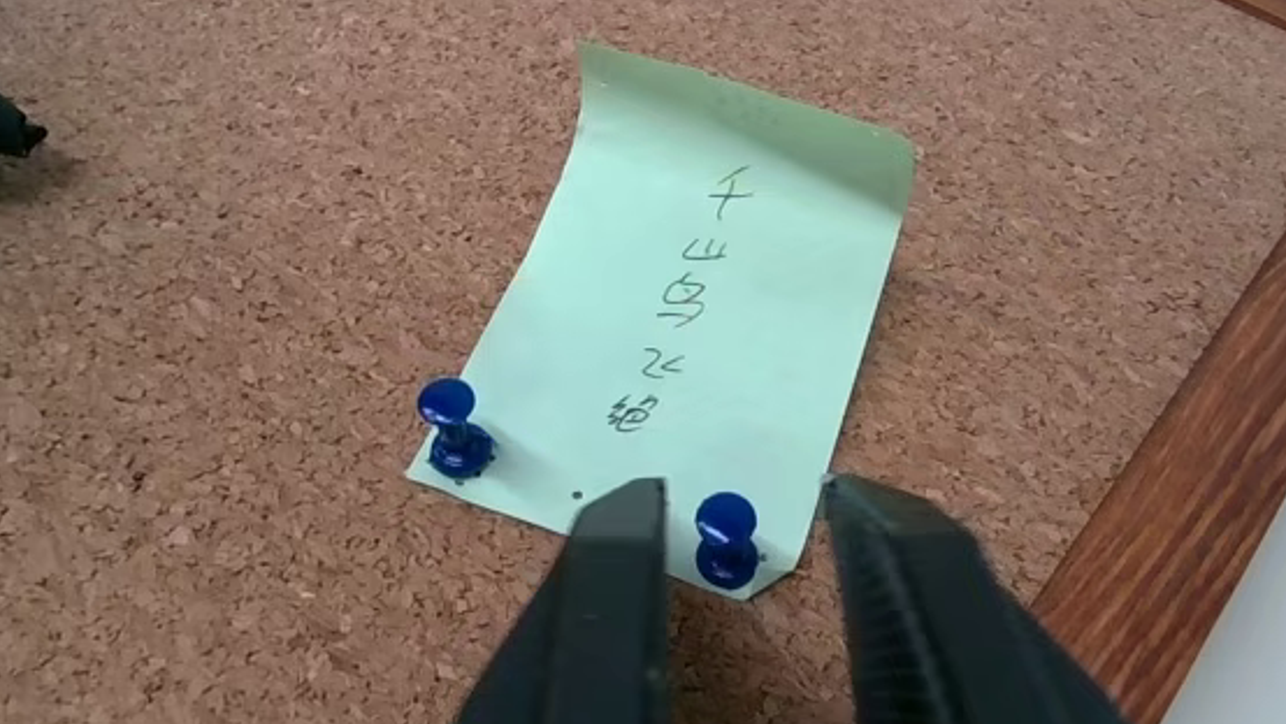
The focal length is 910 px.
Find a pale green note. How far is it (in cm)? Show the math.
Position in the image: (674, 337)
Edge pixels: (525, 260), (852, 379)
Apparent size = sqrt((852 - 525)^2 + (379 - 260)^2) = 348 px
Real size: about 5.6 cm
Depth = focal length * real size / apparent size = 910 * 5.6 / 348 = 14.6 cm
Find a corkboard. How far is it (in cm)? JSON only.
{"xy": [210, 634], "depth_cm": 11.3}
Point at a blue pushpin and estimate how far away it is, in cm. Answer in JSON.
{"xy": [463, 449], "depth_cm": 12.5}
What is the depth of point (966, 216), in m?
0.16
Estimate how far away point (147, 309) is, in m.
0.14
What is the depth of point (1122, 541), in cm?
12.6
